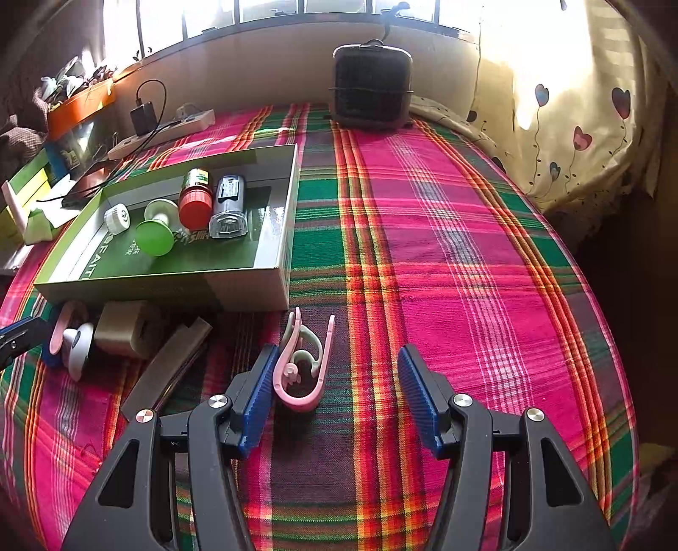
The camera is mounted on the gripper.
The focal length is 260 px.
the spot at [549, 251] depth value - 6.9 in
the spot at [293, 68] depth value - 15.6 in
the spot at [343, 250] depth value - 6.6 in
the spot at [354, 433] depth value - 4.0 in
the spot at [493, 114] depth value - 15.0 in
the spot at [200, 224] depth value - 6.8 in
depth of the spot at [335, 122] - 13.7 in
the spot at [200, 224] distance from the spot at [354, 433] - 6.8 in
